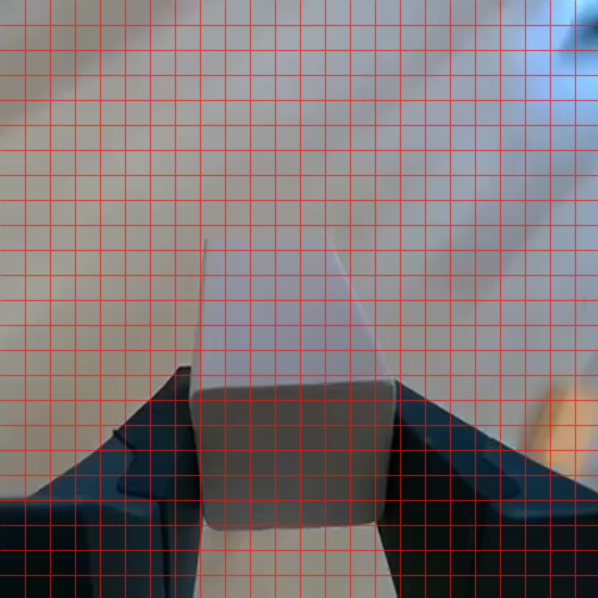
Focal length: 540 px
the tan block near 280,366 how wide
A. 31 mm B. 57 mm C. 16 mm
A
